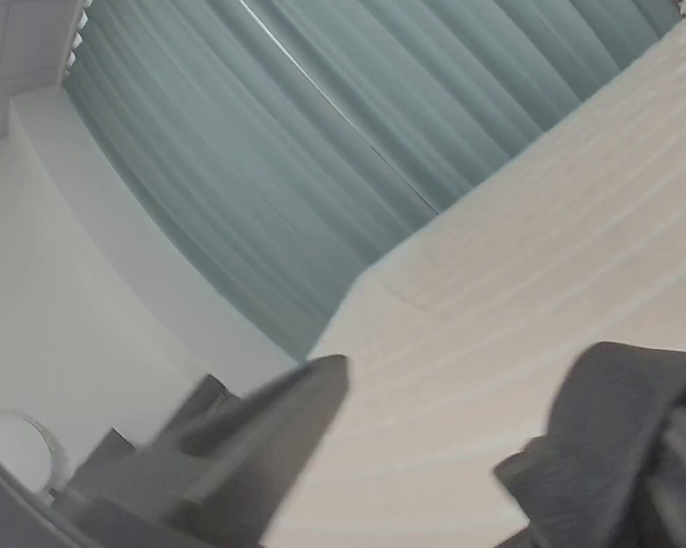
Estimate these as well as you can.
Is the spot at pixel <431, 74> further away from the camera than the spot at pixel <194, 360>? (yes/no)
no

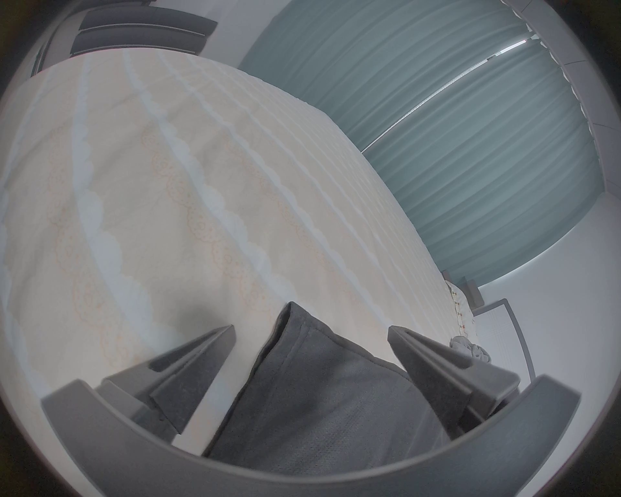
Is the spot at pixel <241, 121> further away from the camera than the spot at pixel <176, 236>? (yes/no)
yes

